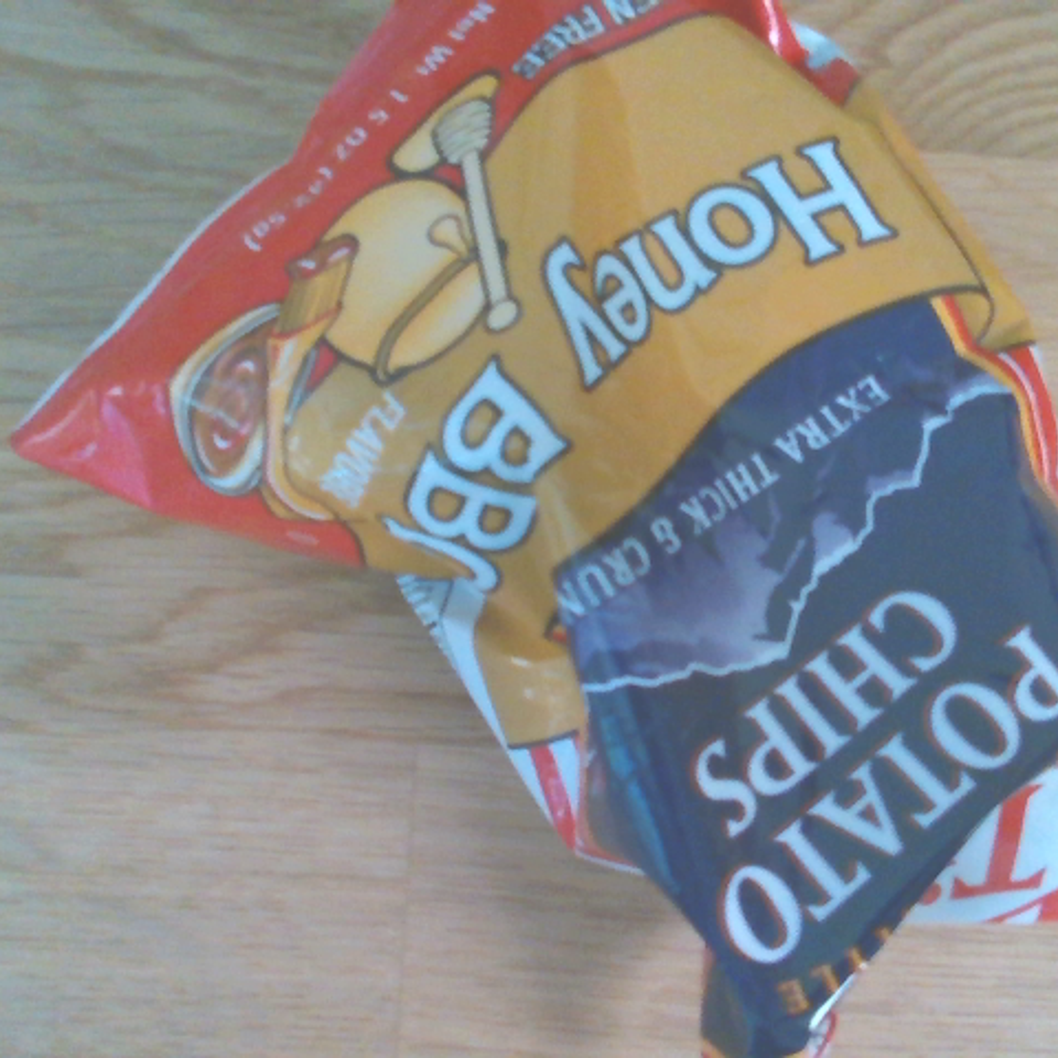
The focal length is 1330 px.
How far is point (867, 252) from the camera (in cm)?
16.3
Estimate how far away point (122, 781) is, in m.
0.202
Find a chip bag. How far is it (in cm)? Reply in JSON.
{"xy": [605, 331], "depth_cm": 15.5}
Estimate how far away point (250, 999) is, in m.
0.201
